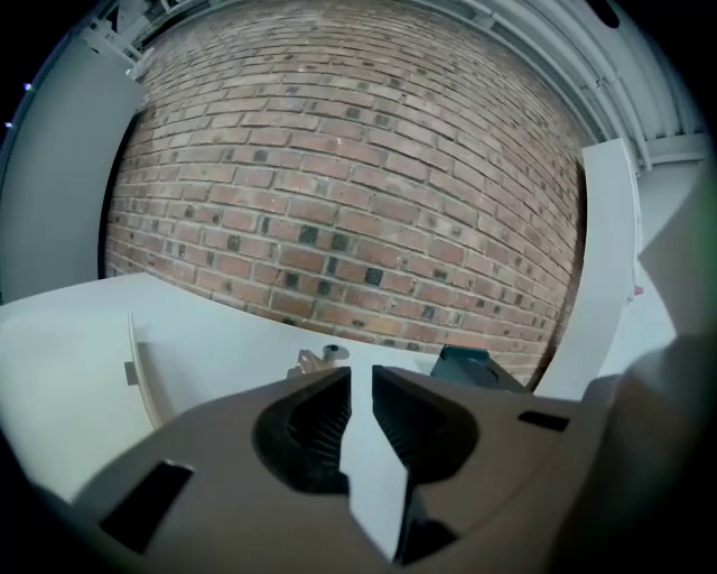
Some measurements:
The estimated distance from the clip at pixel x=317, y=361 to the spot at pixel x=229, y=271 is 34.5 centimeters.
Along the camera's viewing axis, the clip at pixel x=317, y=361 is 25.1 centimeters out.
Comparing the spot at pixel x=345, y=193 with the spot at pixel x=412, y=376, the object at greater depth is the spot at pixel x=345, y=193.
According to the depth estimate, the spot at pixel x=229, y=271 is 38.1 centimeters from the camera.
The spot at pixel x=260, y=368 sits 23.6 centimeters from the camera.
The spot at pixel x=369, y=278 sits 41.6 centimeters from the camera.
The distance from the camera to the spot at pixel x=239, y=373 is 20.8 centimeters.
